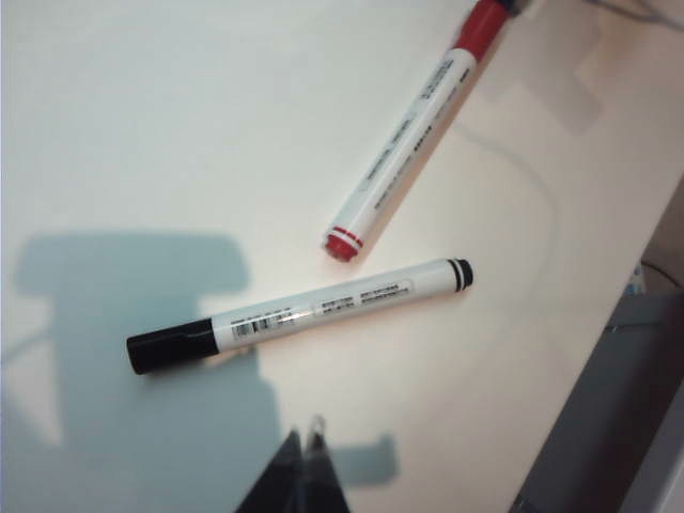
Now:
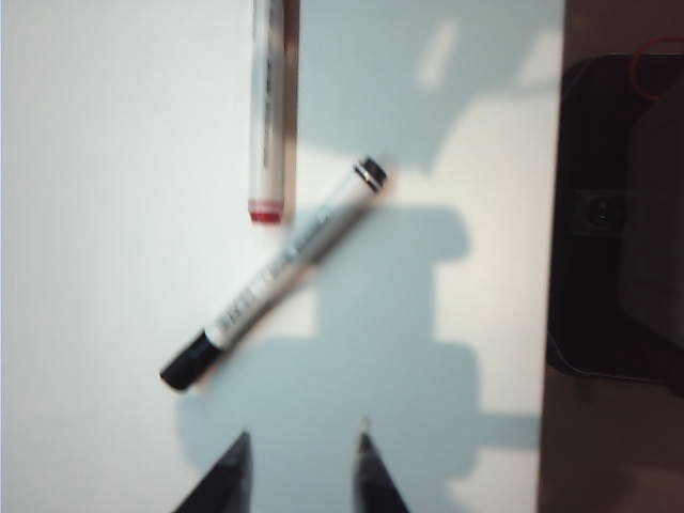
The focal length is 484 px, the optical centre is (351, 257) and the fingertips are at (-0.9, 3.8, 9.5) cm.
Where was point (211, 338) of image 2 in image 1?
[217, 332]
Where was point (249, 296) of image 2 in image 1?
[285, 314]
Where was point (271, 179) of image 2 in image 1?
[373, 221]
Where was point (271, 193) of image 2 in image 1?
[365, 234]
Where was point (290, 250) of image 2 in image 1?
[355, 296]
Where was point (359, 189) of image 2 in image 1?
[447, 280]
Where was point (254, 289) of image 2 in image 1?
[297, 312]
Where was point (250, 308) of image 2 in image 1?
[282, 326]
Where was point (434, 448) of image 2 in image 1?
out of view
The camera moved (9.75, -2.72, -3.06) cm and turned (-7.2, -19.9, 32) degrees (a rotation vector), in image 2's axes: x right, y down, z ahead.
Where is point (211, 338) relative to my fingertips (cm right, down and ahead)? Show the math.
Same point in image 1: (217, 332)
Lens distortion: small
With the camera's turn undone = (217, 332) rotated by (7.2, 19.9, -32) degrees = (422, 284)
Parallax in x = 422 - 211 = 211 px
Pixels from centre = 422 - 351 = 71 px
Depth = (focal length * move right - pixels from centre * move ahead) / parallax = (484 * 9.75 - 71 * (-3.06)) / 211 = (4719 - (-217.26)) / 211 = 4936.26 / 211 = 23.4 cm
Right of the camera = (x - centre x) * depth / focal length = (211 - 351) * 23.4 / 484 = -6.8 cm
Down from the camera = (y - centre y) * depth / focal length = (338 - 257) * 23.4 / 484 = 3.9 cm
Offset = (right, down, depth) - fingertips = (-6.8, 3.9, 23.4) - (-0.9, 3.8, 9.5) = (-5.9, 0.1, 13.9) cm
Is that point where the fingertips would close? no
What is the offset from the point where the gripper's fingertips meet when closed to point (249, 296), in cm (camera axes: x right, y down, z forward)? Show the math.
Same point in image 1: (285, 314)
Lens distortion: small
With the camera's turn undone = (285, 314) rotated by (7.2, 19.9, -32) degrees = (471, 236)
Parallax in x = 471 - 249 = 222 px
Pixels from centre = 471 - 351 = 120 px
Depth = (focal length * move right - pixels from centre * move ahead) / parallax = (484 * 9.75 - 120 * (-3.06)) / 222 = (4719 - (-367.2)) / 222 = 5086.2 / 222 = 22.9 cm
Right of the camera = (x - centre x) * depth / focal length = (249 - 351) * 22.9 / 484 = -4.8 cm
Down from the camera = (y - centre y) * depth / focal length = (296 - 257) * 22.9 / 484 = 1.8 cm
Offset = (right, down, depth) - fingertips = (-4.8, 1.8, 22.9) - (-0.9, 3.8, 9.5) = (-3.9, -2.0, 13.4) cm
Is that point where the fingertips would close? no
